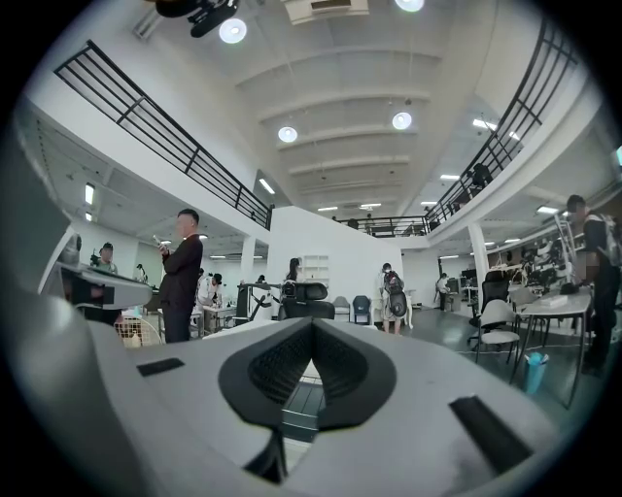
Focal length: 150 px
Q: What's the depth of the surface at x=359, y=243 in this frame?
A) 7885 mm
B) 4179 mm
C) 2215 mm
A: B
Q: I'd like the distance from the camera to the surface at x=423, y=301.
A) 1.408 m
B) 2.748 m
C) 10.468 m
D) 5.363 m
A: D
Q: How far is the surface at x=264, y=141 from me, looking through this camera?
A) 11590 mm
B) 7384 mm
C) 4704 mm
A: C
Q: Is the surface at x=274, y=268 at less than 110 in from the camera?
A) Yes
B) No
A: B
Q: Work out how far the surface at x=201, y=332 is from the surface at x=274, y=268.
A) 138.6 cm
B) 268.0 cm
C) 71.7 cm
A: B
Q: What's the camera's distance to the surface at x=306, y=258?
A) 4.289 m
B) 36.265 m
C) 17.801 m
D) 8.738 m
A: A
